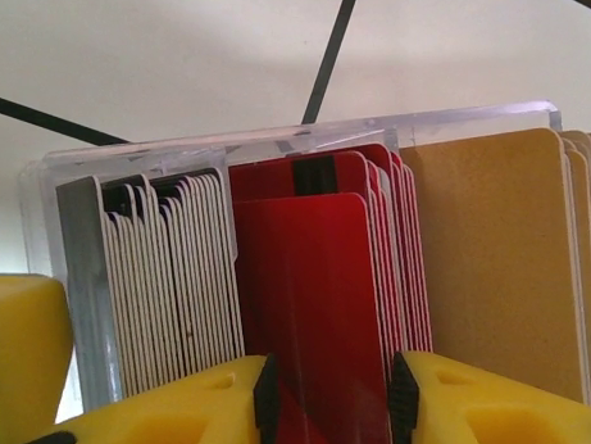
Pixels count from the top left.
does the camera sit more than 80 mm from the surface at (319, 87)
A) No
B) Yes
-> B
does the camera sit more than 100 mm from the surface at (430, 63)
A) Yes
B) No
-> A
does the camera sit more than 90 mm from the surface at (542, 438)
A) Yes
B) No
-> B
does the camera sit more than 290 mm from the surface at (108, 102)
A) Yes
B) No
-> B
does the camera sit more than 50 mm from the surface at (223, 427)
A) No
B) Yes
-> B
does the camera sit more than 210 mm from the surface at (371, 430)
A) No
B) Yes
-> A
